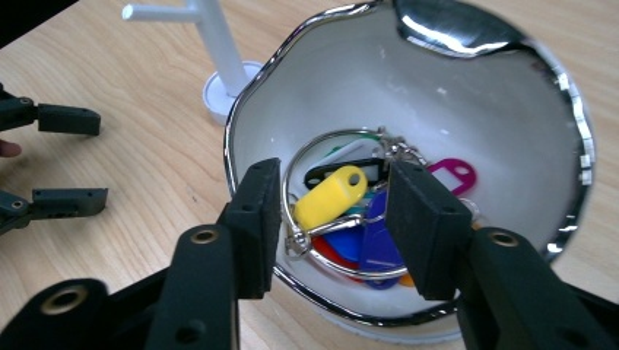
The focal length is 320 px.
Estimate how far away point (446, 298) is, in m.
0.079
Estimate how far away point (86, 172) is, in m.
0.250
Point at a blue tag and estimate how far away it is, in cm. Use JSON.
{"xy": [373, 236], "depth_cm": 14.8}
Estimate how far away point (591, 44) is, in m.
0.237
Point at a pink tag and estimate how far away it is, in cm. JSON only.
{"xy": [457, 175], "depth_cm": 16.5}
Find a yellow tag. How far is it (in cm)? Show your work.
Position in the image: (330, 196)
Edges: (298, 222), (364, 172)
Span in the image = √((364 - 298)² + (222 - 172)²) = 83 px
True span ≈ 4.2 cm
Depth = focal length × true span / span in the image = 320 × 4.2 / 83 = 16.2 cm
